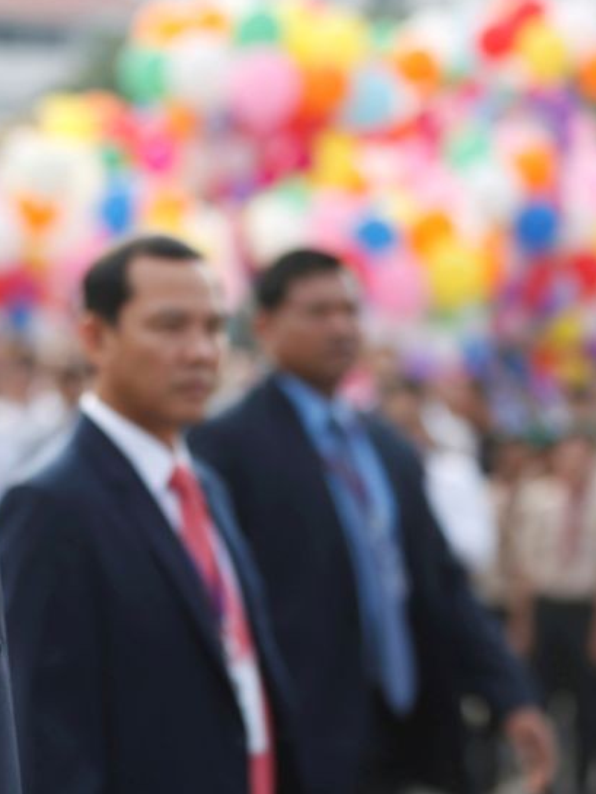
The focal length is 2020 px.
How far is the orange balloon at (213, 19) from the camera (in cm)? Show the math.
Edge pixels: (194, 18), (229, 18)
Real size ≈ 30.3 cm
Size in pixels = 229 − 194 = 35 px
Distance from the camera = focal length × real size ÷ size in pixels = 2020 × 30.3 ÷ 35 = 1748.7 cm
